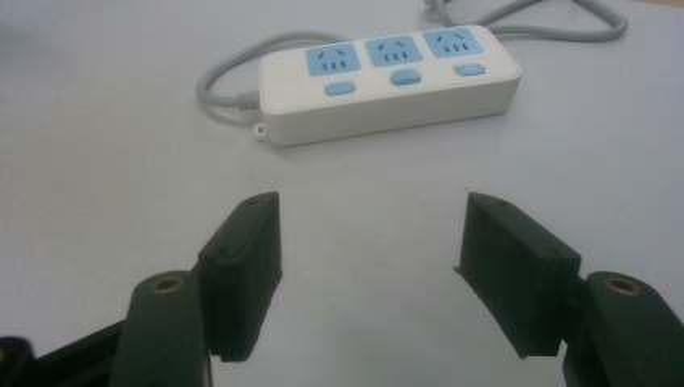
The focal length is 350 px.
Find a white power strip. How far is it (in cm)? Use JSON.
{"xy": [412, 79], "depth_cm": 21.7}
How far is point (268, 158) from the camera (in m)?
0.228
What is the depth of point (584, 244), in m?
0.177
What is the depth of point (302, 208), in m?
0.202
